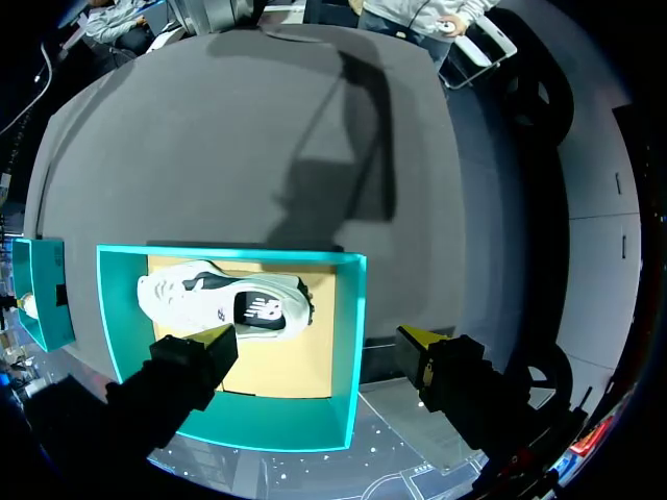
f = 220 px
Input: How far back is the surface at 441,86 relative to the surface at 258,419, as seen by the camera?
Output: Looks like 12.7 centimetres.
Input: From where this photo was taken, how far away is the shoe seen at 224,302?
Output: Its depth is about 24.3 centimetres.
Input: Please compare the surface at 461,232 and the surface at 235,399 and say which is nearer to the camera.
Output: The surface at 235,399 is closer to the camera.
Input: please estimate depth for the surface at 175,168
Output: The camera is 33.4 centimetres from the surface at 175,168.
